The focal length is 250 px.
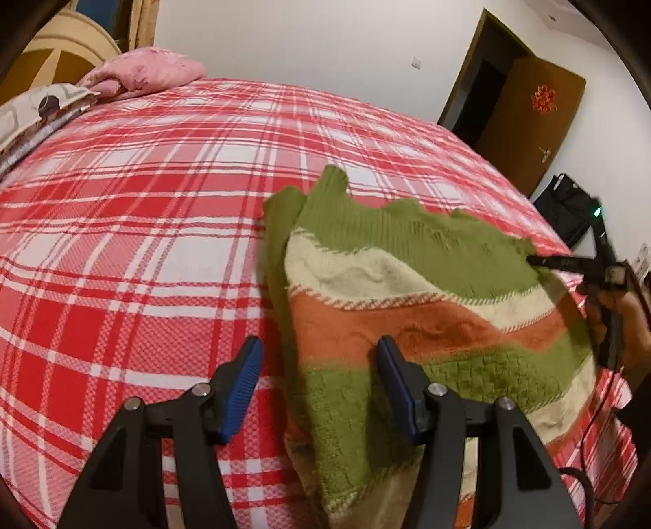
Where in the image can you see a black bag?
[565,211]

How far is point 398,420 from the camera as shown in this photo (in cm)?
7.4

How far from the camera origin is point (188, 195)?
19.0 cm

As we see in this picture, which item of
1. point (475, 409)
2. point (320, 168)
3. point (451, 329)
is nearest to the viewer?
point (475, 409)

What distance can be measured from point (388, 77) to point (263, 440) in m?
2.231

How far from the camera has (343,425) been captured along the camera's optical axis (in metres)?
0.085

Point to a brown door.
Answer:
(528, 117)

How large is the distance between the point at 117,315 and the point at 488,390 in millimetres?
220

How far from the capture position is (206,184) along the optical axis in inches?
8.06

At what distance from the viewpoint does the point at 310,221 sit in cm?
15.6

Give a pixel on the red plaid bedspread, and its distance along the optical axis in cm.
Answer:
(163, 204), 17.7 cm

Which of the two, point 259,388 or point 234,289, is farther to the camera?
point 234,289

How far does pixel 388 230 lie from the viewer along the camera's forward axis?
19.2 centimetres

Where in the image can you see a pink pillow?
(142,75)

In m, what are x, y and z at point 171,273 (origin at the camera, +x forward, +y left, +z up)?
(0.136, 0.091, 0.002)

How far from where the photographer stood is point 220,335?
120 mm

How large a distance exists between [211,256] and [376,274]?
0.106 meters

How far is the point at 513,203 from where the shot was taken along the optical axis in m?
0.515

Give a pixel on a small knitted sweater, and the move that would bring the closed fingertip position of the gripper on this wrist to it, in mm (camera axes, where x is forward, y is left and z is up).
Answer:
[406, 309], offset (7, -52, 16)

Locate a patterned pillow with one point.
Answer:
[36, 110]

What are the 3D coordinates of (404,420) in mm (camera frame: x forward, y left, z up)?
(69, -29, -48)

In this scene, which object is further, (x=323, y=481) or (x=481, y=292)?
(x=481, y=292)

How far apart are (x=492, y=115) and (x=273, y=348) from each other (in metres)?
3.205
